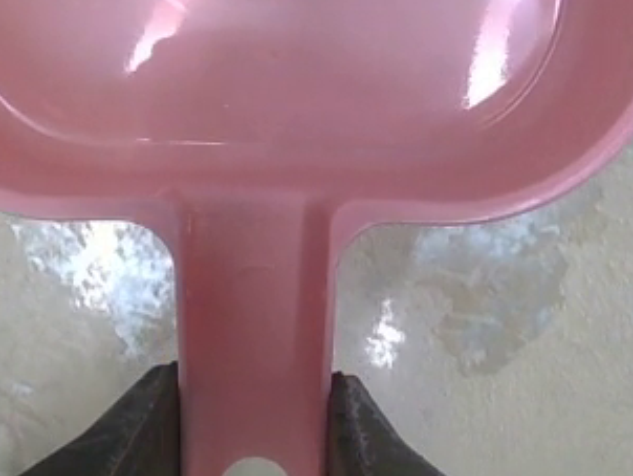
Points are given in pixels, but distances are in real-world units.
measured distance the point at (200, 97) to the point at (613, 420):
0.137 meters
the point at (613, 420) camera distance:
0.214 meters
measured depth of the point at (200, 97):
0.158 meters
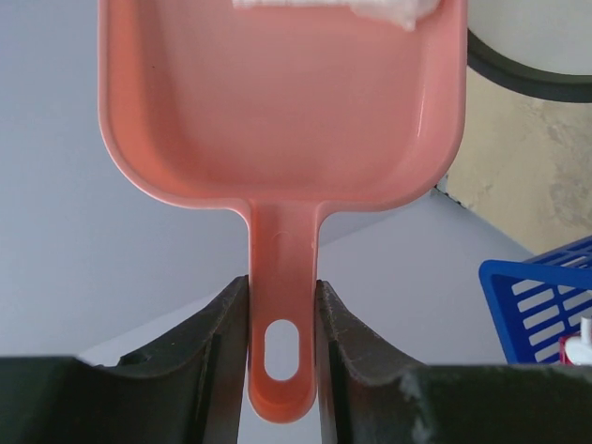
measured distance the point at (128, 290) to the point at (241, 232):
0.178 meters
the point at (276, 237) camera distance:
0.132 meters
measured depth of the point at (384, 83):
0.151 meters
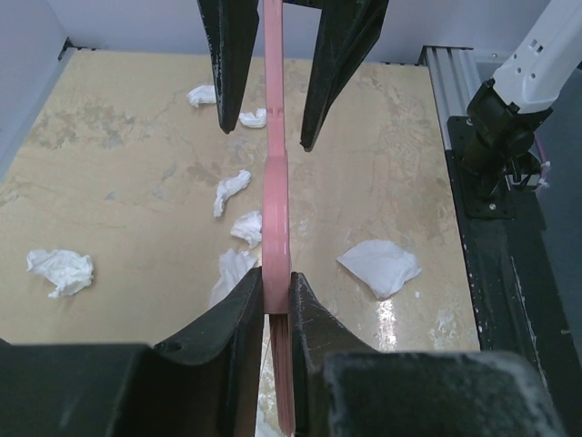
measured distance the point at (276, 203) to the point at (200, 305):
0.357 meters
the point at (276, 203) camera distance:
0.138 meters
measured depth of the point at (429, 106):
0.636 meters
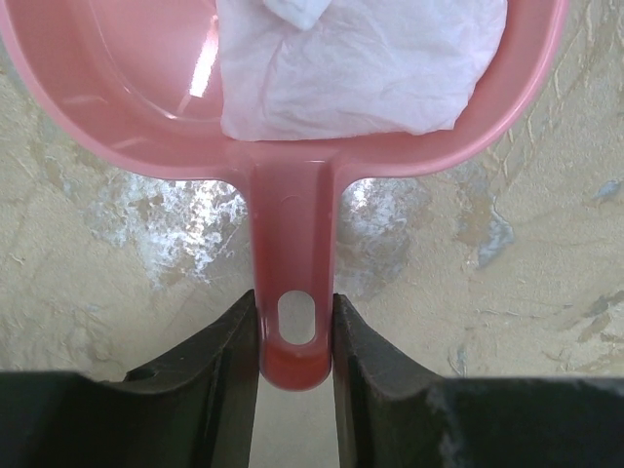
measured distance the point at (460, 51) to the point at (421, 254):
0.080 meters
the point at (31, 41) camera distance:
0.095 meters
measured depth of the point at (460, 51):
0.107 meters
